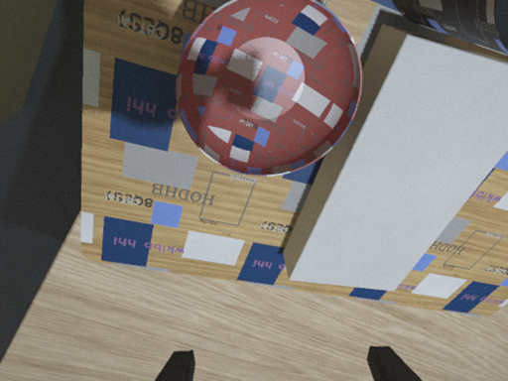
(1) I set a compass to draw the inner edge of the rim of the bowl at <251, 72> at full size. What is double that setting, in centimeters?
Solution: 12
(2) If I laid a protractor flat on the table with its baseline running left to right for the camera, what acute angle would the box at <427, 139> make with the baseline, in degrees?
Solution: 76
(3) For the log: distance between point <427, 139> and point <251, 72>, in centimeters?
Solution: 14
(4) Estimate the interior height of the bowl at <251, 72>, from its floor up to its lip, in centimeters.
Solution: 4
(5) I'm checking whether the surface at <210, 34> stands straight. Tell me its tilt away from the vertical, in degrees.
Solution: 41
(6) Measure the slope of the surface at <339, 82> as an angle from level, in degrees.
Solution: 51
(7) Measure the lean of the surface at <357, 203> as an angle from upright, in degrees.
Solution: 90
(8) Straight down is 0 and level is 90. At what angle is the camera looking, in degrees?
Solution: 37
